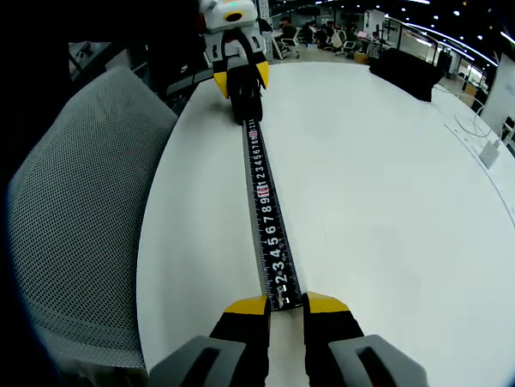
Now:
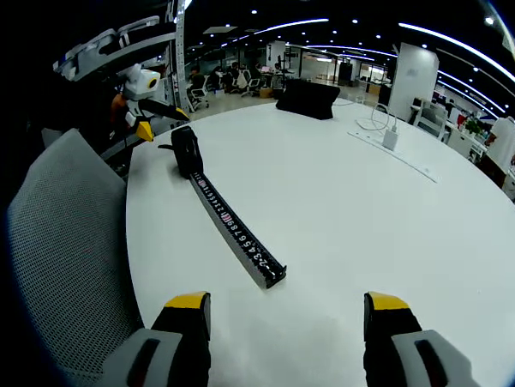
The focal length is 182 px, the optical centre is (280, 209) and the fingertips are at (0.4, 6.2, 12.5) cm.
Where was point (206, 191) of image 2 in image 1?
[253, 146]
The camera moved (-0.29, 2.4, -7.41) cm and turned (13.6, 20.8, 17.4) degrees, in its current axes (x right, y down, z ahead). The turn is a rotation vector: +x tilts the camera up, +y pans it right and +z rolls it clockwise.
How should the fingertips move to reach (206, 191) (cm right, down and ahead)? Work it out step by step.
Match in image 1: (253, 146)
Lens distortion: too large to triangulate
Estimated depth ≈ 25.8 cm
Right of the camera ≈ -11.3 cm
Down from the camera ≈ -2.7 cm
From the fingertips = (right, down, depth) - fingertips = (-11.3, -2.7, 25.8) - (0.4, 6.2, 12.5) = (-11.7, -8.9, 13.3) cm
Is that point where the fingertips would close? no
